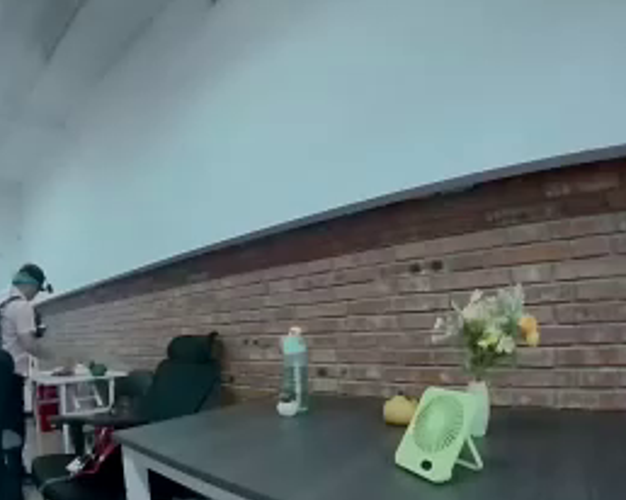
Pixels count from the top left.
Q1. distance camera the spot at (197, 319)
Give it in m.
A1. 1.88 m.

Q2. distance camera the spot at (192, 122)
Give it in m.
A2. 1.85 m.

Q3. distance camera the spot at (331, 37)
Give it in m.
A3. 1.42 m.

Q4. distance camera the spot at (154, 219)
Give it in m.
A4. 1.98 m.

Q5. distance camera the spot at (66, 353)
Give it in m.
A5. 2.93 m.

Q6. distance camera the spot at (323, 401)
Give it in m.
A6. 1.27 m.

